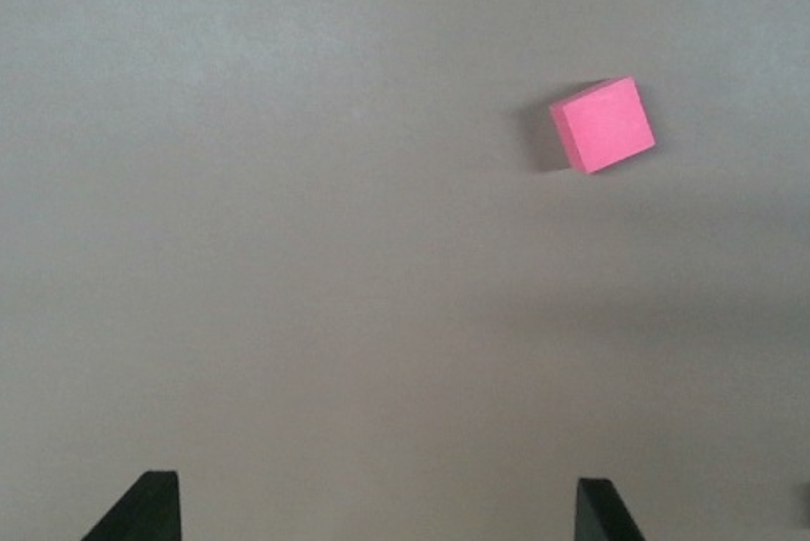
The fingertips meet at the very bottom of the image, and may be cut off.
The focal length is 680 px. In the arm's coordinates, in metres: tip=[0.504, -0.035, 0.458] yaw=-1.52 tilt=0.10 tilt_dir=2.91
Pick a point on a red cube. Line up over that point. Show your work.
Red cube: pixel (604, 127)
Where the gripper would land: (423, 236)
Offset right in the picture: about 0.148 m
Offset up in the picture: about 0.095 m
Picture right, in the arm's axes = (cos(yaw), sin(yaw)) = (cos(-1.52), sin(-1.52)) = (0.051, -0.999)
Picture up, in the arm's axes = (-sin(yaw), cos(yaw)) = (0.999, 0.051)
Move = offset right * picture right + offset up * picture up = 0.148 * (0.051, -0.999) + 0.095 * (0.999, 0.051) = (0.102, -0.143) m
Target = tip + move = (0.504, -0.035) + (0.102, -0.143) = (0.606, -0.178) m
Length of the move = sqrt(0.102^2 + (-0.143)^2) = 0.176 m
Already lined up (within 0.02 m)? 0.176 >= 0.02, so no
